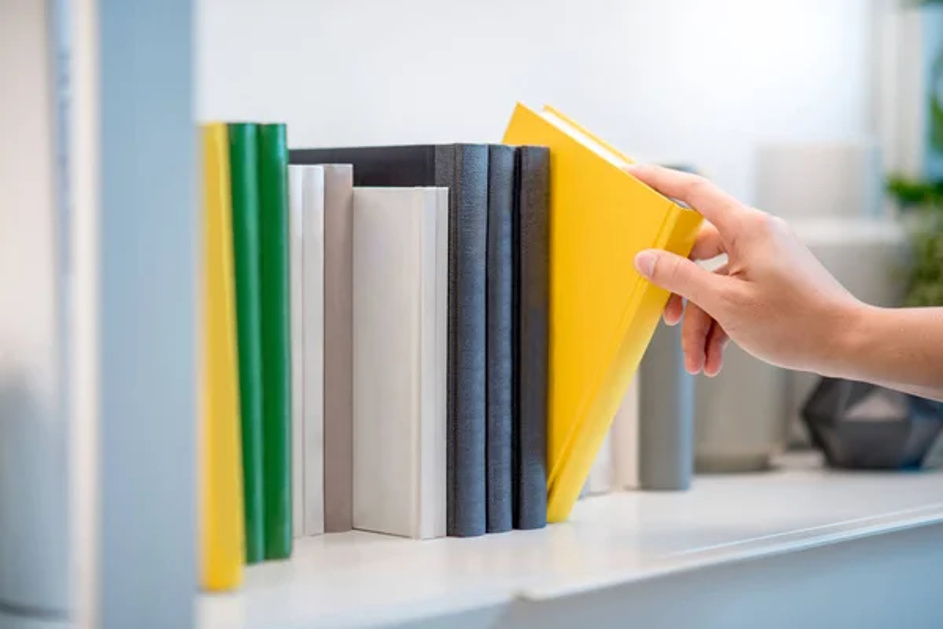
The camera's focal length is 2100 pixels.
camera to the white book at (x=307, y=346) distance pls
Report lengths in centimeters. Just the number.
116.3
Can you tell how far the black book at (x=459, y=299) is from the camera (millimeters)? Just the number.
1165
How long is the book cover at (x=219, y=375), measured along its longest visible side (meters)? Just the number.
0.227
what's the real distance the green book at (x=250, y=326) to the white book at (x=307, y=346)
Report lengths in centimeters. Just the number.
8.3
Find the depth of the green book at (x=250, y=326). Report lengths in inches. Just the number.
42.7
